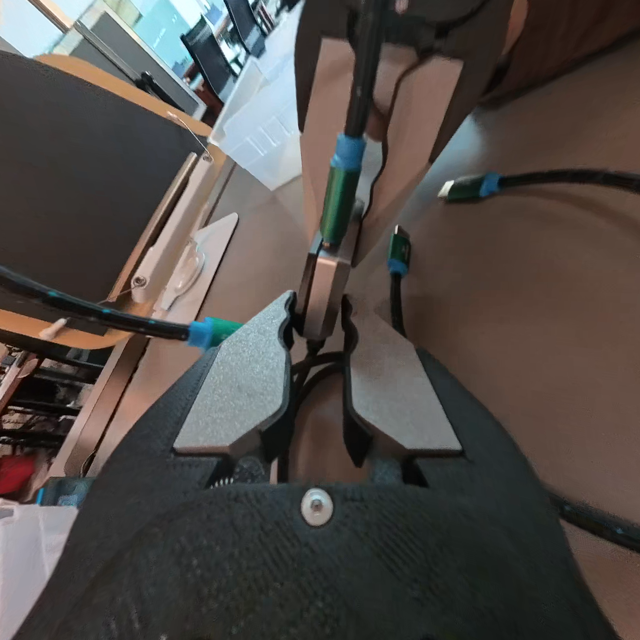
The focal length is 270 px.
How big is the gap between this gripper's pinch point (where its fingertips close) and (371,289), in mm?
73

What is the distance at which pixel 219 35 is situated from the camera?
2994 mm

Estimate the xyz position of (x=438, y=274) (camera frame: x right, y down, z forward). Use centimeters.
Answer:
(8.1, -3.1, 18.3)

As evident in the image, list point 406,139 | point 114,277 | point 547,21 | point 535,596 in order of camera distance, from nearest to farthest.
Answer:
point 535,596 → point 406,139 → point 547,21 → point 114,277

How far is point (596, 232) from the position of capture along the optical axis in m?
0.139

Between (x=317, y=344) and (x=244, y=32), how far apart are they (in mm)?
4192

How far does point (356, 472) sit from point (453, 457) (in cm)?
11.4

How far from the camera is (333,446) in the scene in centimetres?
17.5

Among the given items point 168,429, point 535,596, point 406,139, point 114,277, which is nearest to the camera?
point 535,596

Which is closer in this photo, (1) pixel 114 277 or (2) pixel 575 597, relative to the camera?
(2) pixel 575 597

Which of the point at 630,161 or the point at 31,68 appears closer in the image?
the point at 630,161

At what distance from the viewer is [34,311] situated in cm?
24.7

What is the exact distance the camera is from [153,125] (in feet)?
1.124

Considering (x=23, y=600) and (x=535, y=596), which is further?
(x=23, y=600)

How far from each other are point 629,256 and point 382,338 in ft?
0.432

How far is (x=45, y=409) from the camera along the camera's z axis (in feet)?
6.233

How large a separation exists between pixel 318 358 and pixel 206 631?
0.540 ft

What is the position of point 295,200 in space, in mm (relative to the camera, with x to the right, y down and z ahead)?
(-32, -158, 354)

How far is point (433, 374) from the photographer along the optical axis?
84mm

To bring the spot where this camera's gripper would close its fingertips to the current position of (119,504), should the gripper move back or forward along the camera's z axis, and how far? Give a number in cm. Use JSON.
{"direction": "back", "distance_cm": 9.9}

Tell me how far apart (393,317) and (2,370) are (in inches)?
127.06

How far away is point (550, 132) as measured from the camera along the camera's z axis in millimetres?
178

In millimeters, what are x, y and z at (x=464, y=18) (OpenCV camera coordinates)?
(62, -129, 115)

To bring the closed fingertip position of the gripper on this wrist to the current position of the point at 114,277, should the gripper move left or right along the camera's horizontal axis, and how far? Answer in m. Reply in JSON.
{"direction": "left", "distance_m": 0.213}

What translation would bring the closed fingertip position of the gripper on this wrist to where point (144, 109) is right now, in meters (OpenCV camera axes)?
(-0.225, -0.255, 0.192)

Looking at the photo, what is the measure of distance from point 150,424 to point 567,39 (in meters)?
0.309

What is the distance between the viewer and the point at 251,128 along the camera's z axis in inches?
12.57
